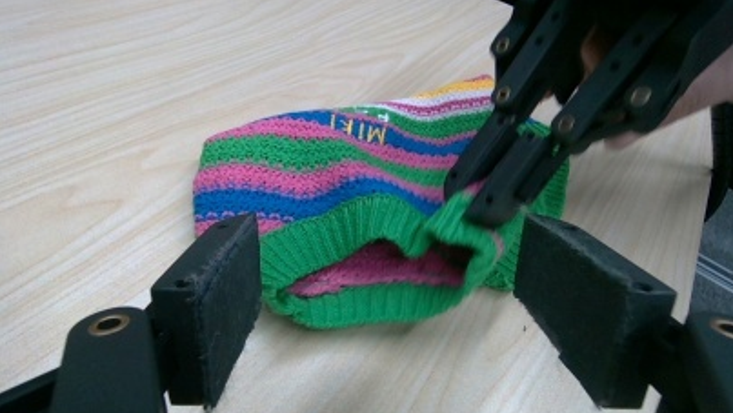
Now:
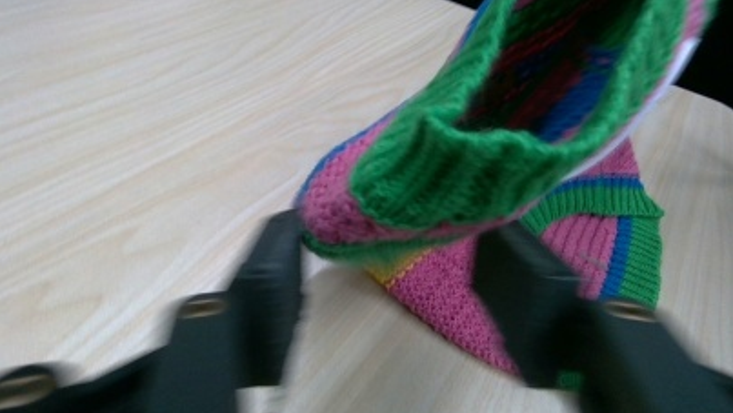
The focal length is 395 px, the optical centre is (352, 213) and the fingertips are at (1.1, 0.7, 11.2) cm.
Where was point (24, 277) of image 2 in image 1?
[54, 180]
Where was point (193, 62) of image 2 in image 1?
[209, 18]
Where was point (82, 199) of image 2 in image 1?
[106, 122]
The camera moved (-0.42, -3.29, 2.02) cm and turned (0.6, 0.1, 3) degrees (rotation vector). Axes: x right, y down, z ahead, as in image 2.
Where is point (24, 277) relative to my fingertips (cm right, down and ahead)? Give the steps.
In image 1: (54, 180)
Lens distortion: small
Without the rotation = (54, 180) rotated by (-0.6, -0.1, -3) degrees = (52, 200)
Shift in y = 200 - 277 = -77 px
Pixels from centre = 200 - 213 = -13 px
Depth = (focal length * move down - pixels from centre * move ahead) / shift = (395 * (-3.29) - (-13) * 2.02) / (-77) = (-1299.55 - (-26.26)) / (-77) = -1273.29 / (-77) = 16.5 cm
Right of the camera ≈ -13.9 cm
Down from the camera ≈ 2.7 cm
From the fingertips = (right, down, depth) - fingertips = (-13.9, 2.7, 16.5) - (1.1, 0.7, 11.2) = (-15.0, 2.0, 5.3) cm
Is that point where the fingertips would close? no
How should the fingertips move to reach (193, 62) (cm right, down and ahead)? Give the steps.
In image 1: (209, 18)
Lens distortion: small
Without the rotation = (209, 18) rotated by (-0.6, -0.1, -3) degrees = (199, 31)
Shift in y = 31 - 62 = -31 px
Pixels from centre = 31 - 213 = -182 px
Depth = (focal length * move down - pixels from centre * move ahead) / shift = (395 * (-3.29) - (-182) * 2.02) / (-31) = (-1299.55 - (-367.64)) / (-31) = -931.91 / (-31) = 30.1 cm
Right of the camera = (x - centre x) * depth / focal length = (193 - 352) * 30.1 / 395 = -12.1 cm
Down from the camera = (y - centre y) * depth / focal length = (62 - 213) * 30.1 / 395 = -11.5 cm
From the fingertips = (right, down, depth) - fingertips = (-12.1, -11.5, 30.1) - (1.1, 0.7, 11.2) = (-13.2, -12.2, 18.9) cm
Is that point where the fingertips would close? no
